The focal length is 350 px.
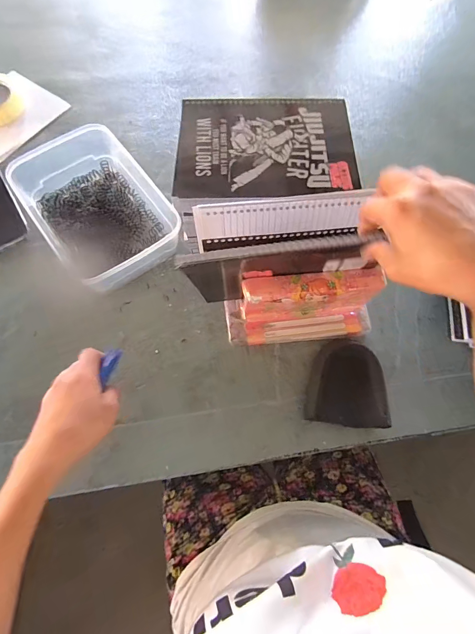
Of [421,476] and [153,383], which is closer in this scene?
[153,383]

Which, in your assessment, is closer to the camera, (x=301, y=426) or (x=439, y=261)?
(x=439, y=261)

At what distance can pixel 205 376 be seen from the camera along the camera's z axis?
0.447 meters

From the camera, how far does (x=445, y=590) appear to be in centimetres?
23.6

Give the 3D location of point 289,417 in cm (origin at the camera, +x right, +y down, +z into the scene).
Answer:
(6.4, 12.5, 43.1)

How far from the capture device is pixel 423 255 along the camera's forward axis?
0.231 meters

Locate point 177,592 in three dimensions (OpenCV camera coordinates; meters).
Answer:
(-0.085, 0.392, 0.493)

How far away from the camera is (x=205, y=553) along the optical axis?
49.5 centimetres

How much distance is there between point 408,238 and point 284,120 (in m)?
0.253

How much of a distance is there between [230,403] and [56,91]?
0.643 metres

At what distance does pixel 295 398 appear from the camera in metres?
0.438

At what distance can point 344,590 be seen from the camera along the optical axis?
272 mm

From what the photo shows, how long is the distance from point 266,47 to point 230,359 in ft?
2.141

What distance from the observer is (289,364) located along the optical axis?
1.490 feet

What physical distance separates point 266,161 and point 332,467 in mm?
479

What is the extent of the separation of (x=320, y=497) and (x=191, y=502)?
0.201 meters

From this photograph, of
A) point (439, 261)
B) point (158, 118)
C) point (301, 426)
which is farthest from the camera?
point (158, 118)

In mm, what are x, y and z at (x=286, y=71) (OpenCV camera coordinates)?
(95, -476, 671)

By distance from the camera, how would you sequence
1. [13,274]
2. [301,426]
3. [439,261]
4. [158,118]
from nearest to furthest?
[439,261] < [301,426] < [13,274] < [158,118]

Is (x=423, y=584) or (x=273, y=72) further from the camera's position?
(x=273, y=72)

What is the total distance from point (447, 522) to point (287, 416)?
305 mm

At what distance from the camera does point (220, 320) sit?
472 millimetres

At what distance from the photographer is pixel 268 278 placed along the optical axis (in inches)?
14.39
